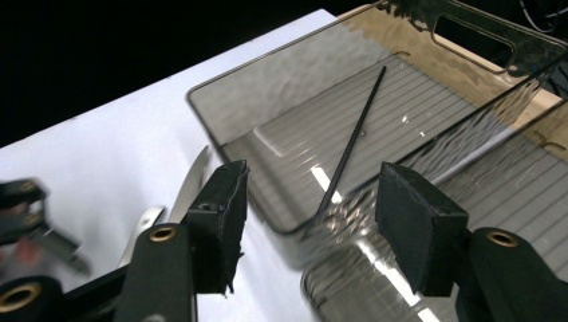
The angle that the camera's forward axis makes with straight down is 37 degrees.
